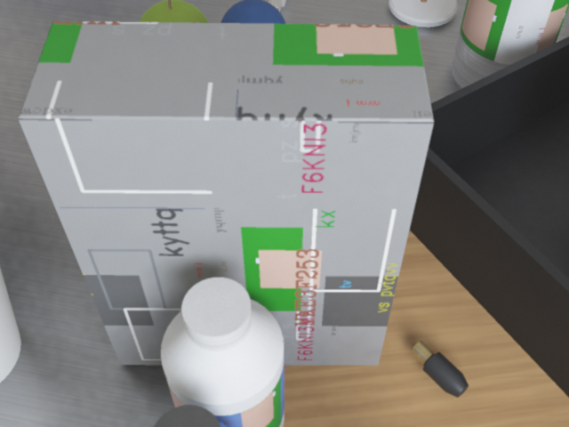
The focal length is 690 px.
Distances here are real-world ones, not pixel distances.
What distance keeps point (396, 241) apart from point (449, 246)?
14.0 cm

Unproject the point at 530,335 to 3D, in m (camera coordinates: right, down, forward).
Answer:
(0.148, 0.073, 0.413)

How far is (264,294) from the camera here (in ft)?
1.17

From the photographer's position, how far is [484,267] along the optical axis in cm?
42.4

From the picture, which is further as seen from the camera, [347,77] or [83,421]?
[83,421]

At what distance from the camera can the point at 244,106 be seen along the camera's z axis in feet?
0.87

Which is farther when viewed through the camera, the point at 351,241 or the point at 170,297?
the point at 170,297

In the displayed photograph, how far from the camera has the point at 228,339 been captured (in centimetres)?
30.0

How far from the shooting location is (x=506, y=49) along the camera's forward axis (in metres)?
0.53

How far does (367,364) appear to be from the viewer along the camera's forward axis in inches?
16.48

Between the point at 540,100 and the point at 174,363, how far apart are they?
359 millimetres

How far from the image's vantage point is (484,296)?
0.44 metres

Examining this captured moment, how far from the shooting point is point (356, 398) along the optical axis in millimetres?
408

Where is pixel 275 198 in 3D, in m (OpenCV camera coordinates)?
(-0.004, -0.006, 0.297)

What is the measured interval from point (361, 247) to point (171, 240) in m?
0.09

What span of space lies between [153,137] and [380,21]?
16.43 inches
